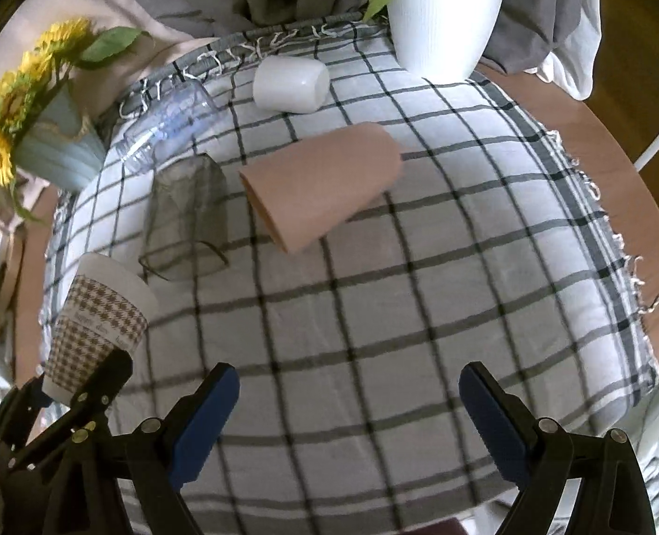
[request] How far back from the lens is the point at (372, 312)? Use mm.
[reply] It's 202 mm away.
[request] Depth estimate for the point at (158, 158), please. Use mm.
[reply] About 285 mm.
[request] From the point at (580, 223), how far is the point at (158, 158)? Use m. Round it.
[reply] That's roughly 0.47 m.
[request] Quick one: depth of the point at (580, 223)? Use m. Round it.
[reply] It's about 0.20 m away.
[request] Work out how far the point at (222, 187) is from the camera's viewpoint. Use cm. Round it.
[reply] The depth is 24 cm.
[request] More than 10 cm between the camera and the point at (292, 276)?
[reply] Yes.
